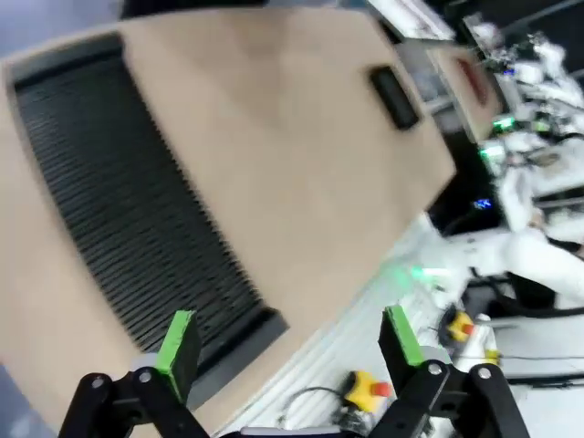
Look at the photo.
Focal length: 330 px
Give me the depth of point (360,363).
around 0.760 m

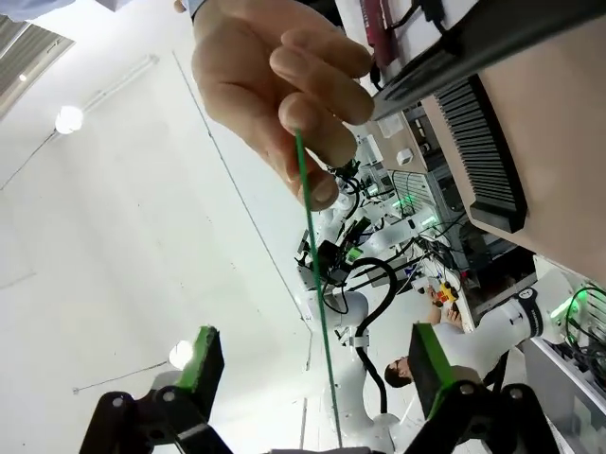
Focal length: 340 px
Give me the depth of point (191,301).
around 5.348 m

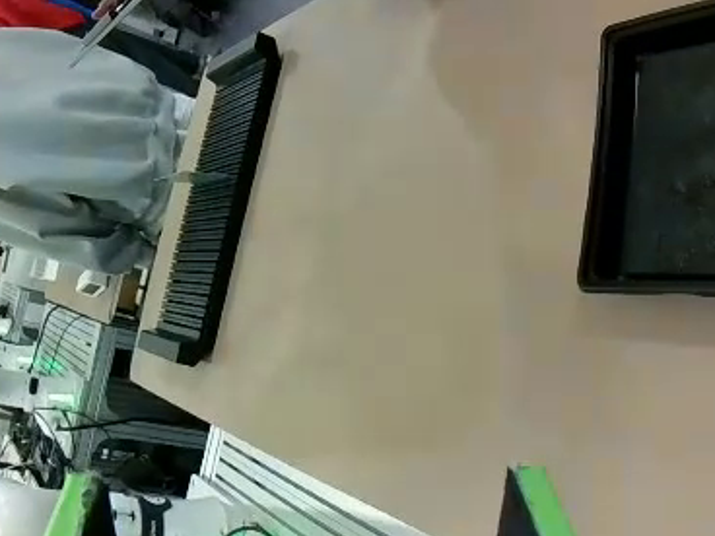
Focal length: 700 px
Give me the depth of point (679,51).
around 0.428 m

